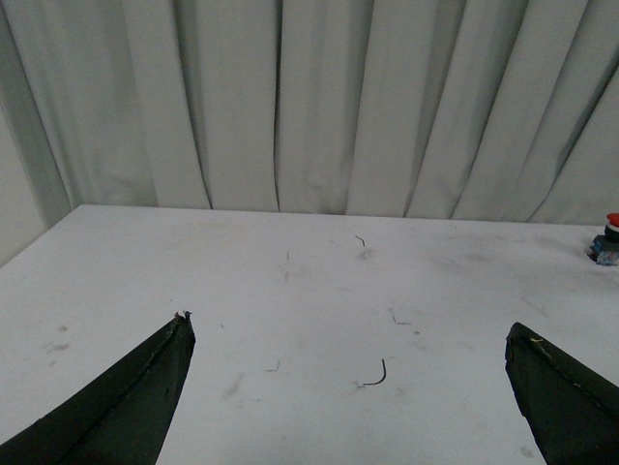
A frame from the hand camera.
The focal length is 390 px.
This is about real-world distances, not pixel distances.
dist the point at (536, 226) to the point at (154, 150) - 0.684 meters.
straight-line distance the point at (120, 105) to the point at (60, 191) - 0.193 meters.
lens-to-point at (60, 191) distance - 0.657 meters.
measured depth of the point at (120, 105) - 0.598 meters.
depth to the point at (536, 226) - 0.704 meters.
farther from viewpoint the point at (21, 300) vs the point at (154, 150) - The point at (154, 150).
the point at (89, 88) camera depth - 0.576 meters.
